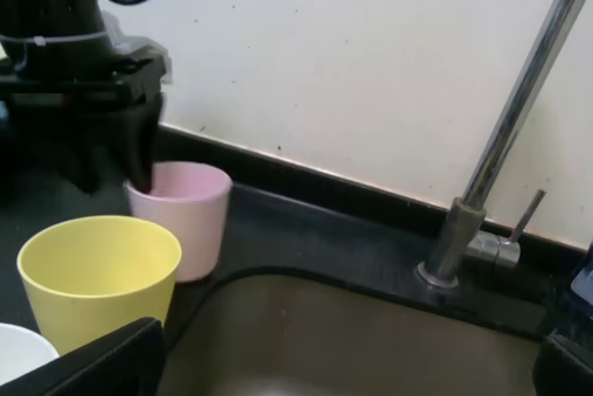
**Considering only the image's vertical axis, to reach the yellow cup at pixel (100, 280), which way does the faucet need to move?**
down

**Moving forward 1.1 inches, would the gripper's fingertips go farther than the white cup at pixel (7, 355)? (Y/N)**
N

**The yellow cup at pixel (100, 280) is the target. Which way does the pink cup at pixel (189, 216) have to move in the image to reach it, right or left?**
left

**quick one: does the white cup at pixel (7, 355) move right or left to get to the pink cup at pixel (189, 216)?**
right

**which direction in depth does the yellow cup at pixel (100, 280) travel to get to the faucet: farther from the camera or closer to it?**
farther

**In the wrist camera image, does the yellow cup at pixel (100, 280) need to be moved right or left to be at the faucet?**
right

